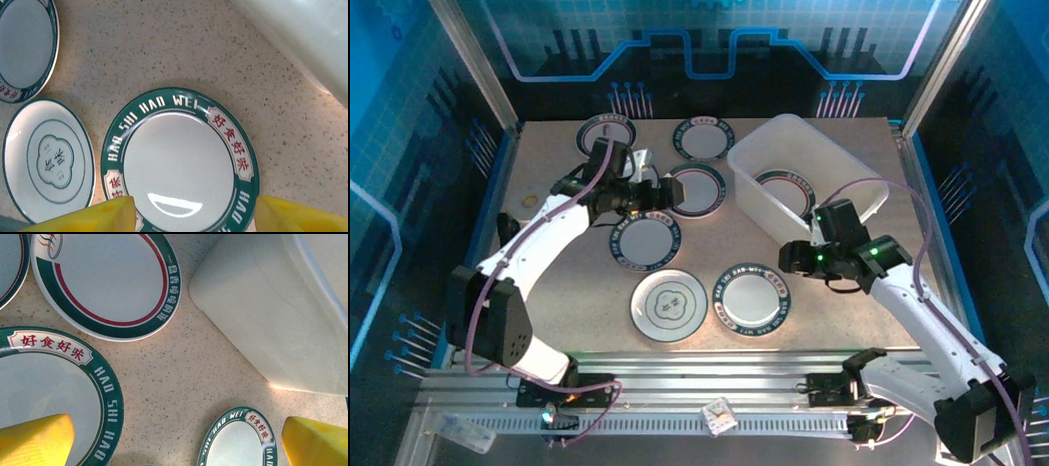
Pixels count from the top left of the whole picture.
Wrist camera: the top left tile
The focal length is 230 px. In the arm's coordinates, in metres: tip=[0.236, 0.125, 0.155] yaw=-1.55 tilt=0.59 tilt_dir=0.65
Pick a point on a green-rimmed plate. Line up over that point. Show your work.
Green-rimmed plate: pixel (179, 172)
Going straight down, the gripper lands at: (246, 160)
Offset right in the picture ~ -0.075 m
Offset up in the picture ~ -0.019 m
Picture right, in the arm's axes = (cos(yaw), sin(yaw)) = (cos(-1.55), sin(-1.55)) = (0.021, -1.000)
Picture up, in the arm's axes = (-sin(yaw), cos(yaw)) = (1.000, 0.021)
Move = offset right * picture right + offset up * picture up = -0.075 * (0.021, -1.000) + (-0.019) * (1.000, 0.021) = (-0.021, 0.075) m
New position = tip + move = (0.236, 0.125) + (-0.021, 0.075) = (0.215, 0.200) m
Length of the move = sqrt((-0.021)**2 + 0.075**2) = 0.078 m
Already lined up (within 0.02 m)? 0.078 >= 0.02, so no
